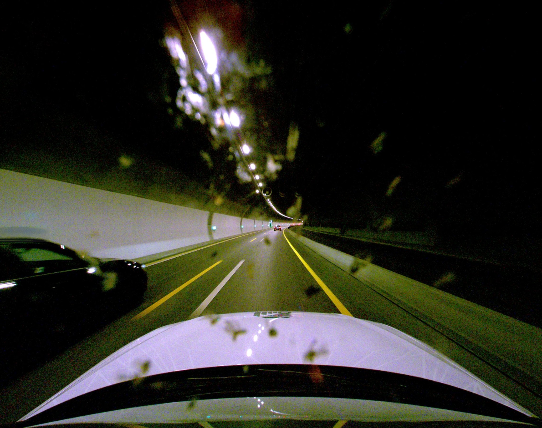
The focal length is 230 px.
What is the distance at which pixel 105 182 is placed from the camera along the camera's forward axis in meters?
9.18

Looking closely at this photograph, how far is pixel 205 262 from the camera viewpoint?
9.57m

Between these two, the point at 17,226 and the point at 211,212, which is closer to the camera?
the point at 17,226

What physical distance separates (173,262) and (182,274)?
114 inches

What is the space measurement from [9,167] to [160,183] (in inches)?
279

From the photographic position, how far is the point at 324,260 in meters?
9.62

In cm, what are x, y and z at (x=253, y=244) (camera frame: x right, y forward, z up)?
(-145, 1828, -241)

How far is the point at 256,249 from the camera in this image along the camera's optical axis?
1425 centimetres

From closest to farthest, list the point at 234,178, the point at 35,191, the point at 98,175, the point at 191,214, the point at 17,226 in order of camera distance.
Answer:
the point at 17,226 < the point at 35,191 < the point at 98,175 < the point at 191,214 < the point at 234,178

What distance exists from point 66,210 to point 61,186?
83 centimetres

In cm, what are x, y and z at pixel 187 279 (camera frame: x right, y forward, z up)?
(-237, 644, -185)

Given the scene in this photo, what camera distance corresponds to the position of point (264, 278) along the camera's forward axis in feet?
21.1

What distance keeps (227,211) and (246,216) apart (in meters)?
17.4

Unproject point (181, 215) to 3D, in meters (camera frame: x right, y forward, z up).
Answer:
(-6.75, 17.31, -0.16)

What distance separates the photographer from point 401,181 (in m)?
16.5

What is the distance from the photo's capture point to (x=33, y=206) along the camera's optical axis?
6667mm

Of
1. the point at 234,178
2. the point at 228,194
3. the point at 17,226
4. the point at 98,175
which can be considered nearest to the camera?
the point at 17,226

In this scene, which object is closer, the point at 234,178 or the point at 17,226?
the point at 17,226

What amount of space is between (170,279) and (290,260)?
16.0 feet

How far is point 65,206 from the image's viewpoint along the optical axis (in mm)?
7677

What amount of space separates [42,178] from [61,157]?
32.1 inches

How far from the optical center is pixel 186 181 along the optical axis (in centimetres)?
1582

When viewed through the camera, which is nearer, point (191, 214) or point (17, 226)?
point (17, 226)
